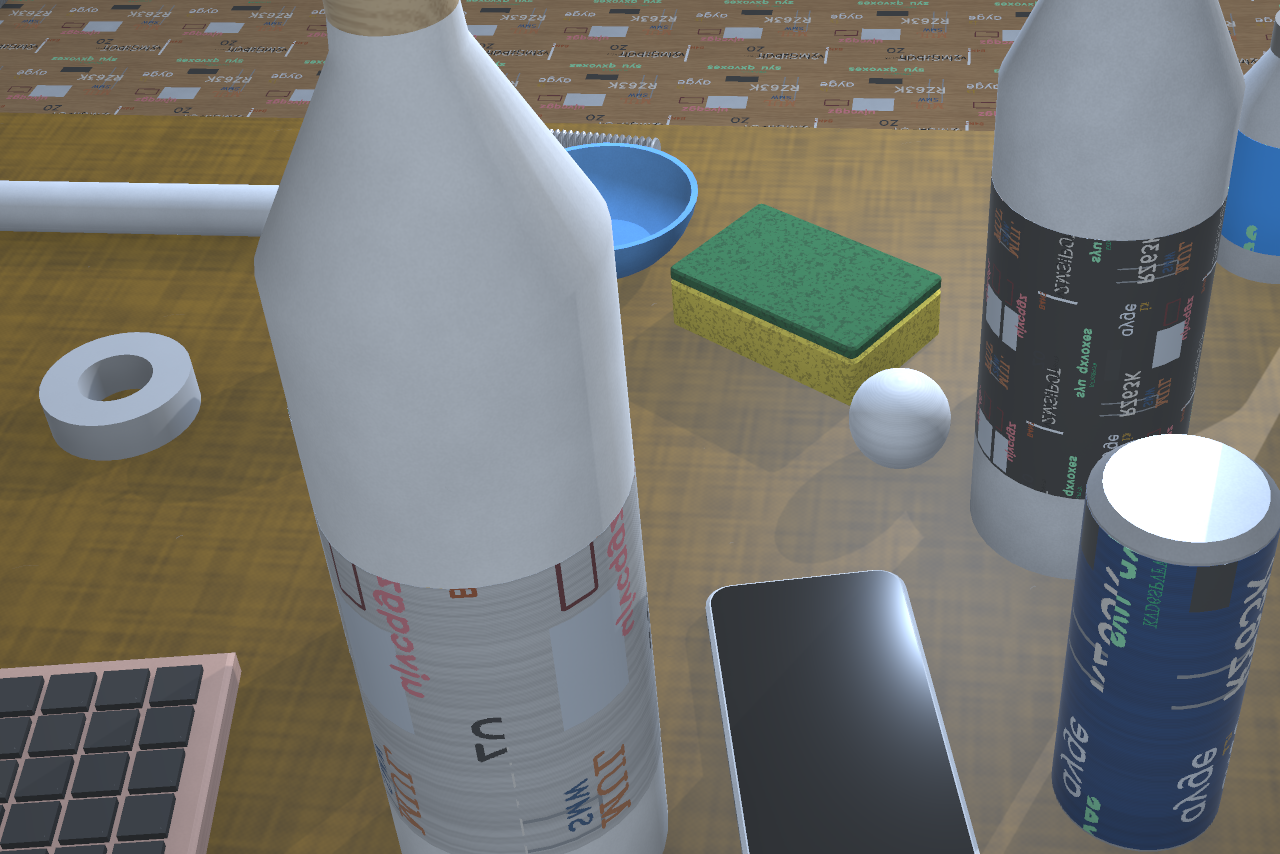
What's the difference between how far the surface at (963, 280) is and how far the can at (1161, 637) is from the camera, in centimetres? 30.6 centimeters
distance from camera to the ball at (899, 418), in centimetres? 68.0 centimeters
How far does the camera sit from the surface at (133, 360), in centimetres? 77.2 centimeters
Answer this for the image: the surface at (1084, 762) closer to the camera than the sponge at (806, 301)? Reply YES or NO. YES
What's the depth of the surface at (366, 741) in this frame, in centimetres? 61.8 centimeters
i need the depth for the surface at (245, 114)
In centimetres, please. 266.1 centimeters
